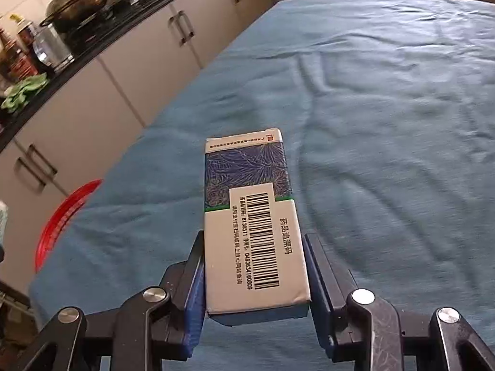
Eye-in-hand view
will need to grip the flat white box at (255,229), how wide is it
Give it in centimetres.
Around 3 centimetres across.
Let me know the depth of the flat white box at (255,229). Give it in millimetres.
Roughly 99 millimetres from the viewpoint.
